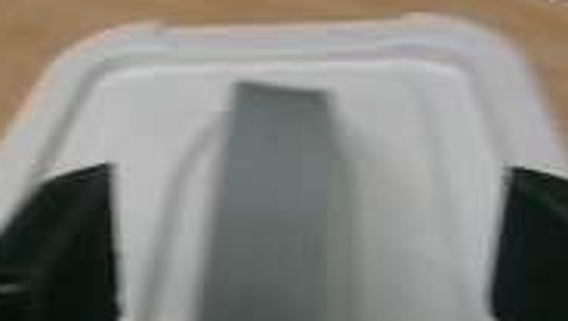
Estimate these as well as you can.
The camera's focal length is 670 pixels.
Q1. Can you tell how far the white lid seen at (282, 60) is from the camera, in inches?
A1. 10 inches

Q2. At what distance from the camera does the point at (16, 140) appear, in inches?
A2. 10 inches

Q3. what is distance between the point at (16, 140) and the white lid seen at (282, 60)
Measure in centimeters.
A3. 11 centimeters

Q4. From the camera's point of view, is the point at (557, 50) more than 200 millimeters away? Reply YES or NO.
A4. YES

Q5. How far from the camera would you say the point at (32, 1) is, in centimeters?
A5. 55 centimeters

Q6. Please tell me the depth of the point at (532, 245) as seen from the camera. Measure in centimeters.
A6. 9 centimeters

